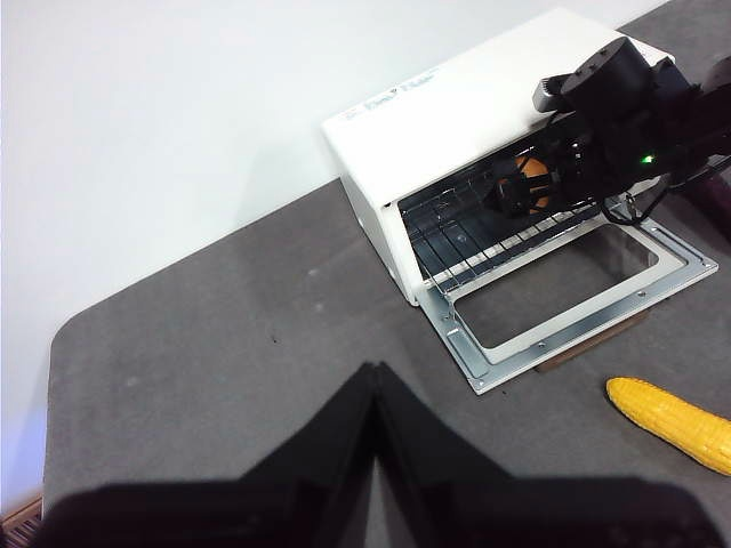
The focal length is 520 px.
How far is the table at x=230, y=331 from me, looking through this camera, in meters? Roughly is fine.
0.76 meters.
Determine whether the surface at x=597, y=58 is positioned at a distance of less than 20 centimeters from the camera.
No.
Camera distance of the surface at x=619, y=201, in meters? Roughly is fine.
0.64 meters.
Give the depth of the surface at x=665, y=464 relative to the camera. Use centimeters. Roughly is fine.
48 centimeters.
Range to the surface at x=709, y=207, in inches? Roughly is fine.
25 inches.
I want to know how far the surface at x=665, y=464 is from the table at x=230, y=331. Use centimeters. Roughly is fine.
56 centimeters.
